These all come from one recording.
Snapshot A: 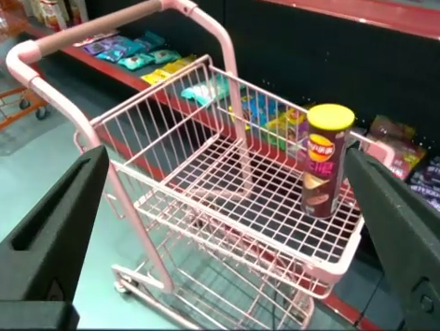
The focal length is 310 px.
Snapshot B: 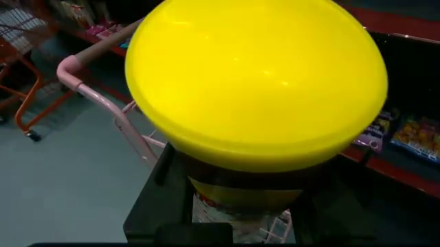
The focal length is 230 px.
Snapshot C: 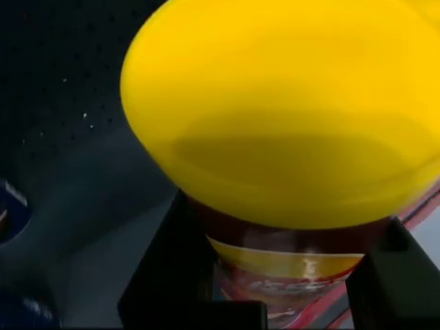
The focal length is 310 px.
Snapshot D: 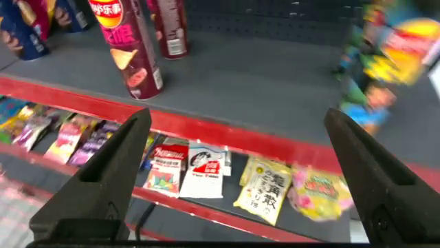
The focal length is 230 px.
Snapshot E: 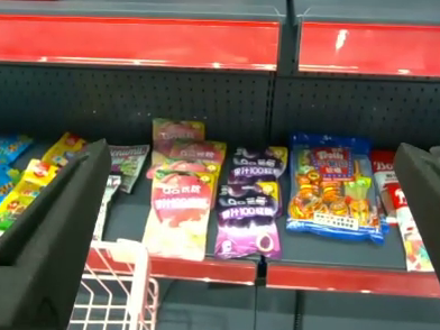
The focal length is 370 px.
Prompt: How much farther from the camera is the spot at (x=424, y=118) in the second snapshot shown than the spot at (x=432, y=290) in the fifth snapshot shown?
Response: 185 millimeters

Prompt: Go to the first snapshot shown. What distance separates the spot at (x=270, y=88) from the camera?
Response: 1132 millimeters

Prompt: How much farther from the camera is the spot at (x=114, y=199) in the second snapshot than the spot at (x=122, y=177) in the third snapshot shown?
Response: 935 millimeters

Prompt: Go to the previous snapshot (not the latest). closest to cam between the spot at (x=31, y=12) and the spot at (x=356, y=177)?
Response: The spot at (x=356, y=177)

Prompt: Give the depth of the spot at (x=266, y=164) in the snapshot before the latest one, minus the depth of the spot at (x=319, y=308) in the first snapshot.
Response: -250 millimeters

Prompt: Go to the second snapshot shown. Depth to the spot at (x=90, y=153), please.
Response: 1541 millimeters

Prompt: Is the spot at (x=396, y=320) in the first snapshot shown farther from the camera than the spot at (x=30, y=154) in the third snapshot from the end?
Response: Yes

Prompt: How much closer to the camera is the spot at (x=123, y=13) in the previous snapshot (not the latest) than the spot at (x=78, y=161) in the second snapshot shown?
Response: 1222 millimeters

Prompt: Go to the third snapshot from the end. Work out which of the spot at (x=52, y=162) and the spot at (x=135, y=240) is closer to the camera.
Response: The spot at (x=135, y=240)

